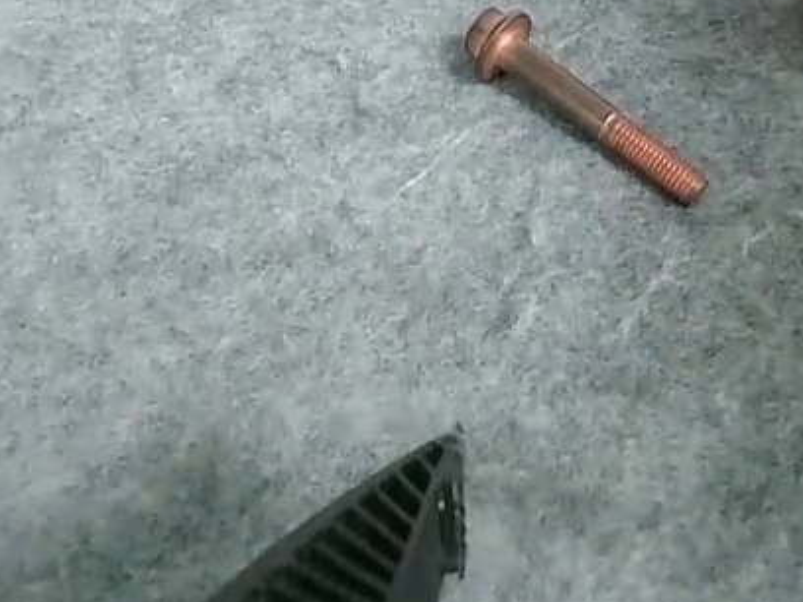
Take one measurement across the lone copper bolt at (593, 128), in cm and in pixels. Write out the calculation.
Physical span ~ 7.3 cm
Opposite edges: (474, 19), (675, 202)
Apparent span = sqrt((675 - 474)**2 + (202 - 19)**2) = 272 px
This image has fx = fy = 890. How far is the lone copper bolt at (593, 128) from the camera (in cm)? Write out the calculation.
Distance from the camera = focal length * physical span / apparent span = 890 * 7.3 / 272 = 23.9 cm
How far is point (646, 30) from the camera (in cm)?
25.8
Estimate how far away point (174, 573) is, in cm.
17.8
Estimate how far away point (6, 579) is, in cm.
17.7
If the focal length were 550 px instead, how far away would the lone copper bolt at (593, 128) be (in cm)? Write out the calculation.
Distance from the camera = focal length * physical span / apparent span = 550 * 7.3 / 272 = 14.8 cm
